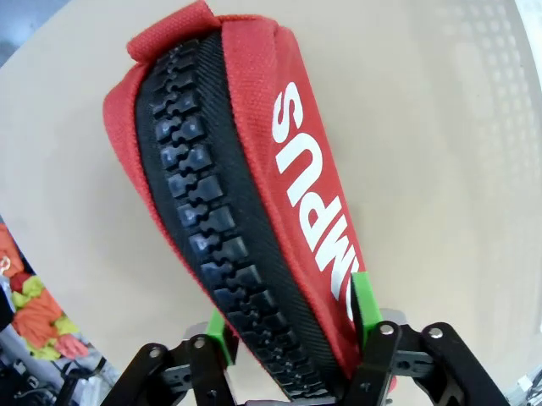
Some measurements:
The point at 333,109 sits 16.4 cm from the camera.
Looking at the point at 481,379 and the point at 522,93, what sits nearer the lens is the point at 481,379.
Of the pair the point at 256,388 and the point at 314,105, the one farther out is the point at 256,388.
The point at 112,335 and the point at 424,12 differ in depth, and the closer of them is the point at 424,12.
